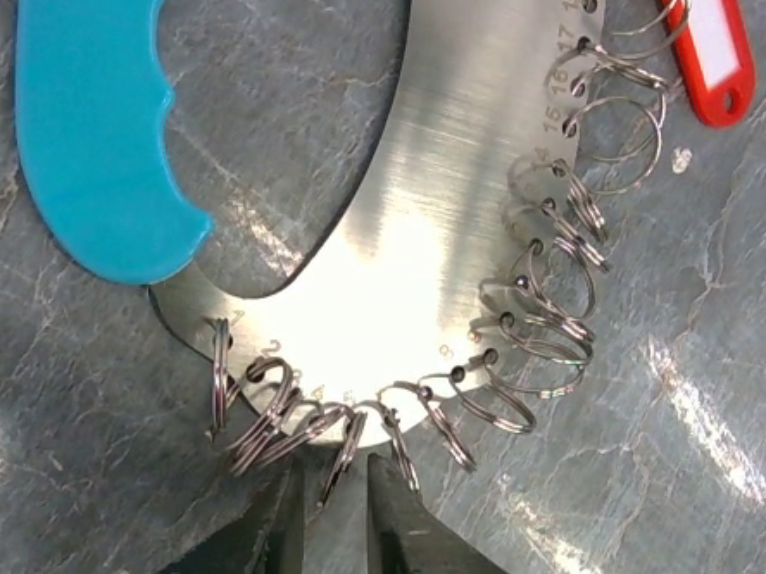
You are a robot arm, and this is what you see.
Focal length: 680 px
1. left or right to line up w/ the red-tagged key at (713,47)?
right
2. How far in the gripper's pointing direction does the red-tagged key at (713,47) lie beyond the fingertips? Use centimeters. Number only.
9.4
